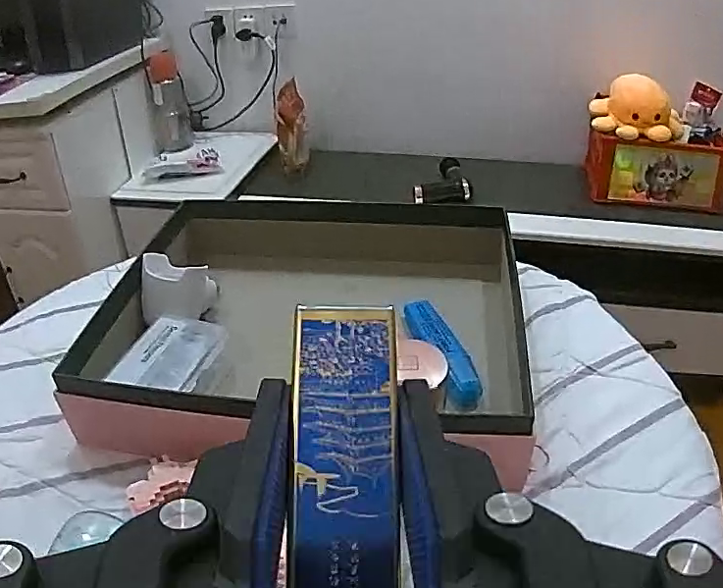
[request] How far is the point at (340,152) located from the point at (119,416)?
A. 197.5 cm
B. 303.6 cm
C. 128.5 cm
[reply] C.
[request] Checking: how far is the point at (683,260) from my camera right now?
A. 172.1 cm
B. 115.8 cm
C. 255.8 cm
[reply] B.
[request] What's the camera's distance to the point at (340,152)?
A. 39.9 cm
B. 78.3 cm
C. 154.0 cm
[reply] C.
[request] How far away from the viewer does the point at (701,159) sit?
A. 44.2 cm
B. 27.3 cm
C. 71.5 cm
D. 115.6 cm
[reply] D.
